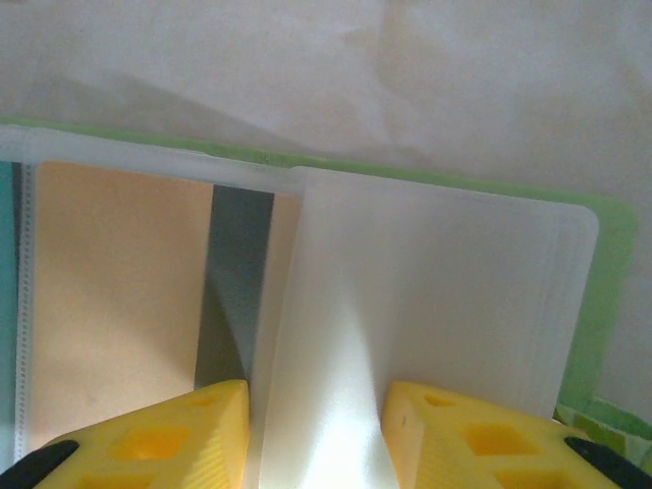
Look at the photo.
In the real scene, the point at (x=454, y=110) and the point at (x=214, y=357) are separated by 0.075 m, point to point.
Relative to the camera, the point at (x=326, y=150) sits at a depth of 0.089 m.
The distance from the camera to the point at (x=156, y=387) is 0.094 m.
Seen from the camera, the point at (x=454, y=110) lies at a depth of 0.082 m.
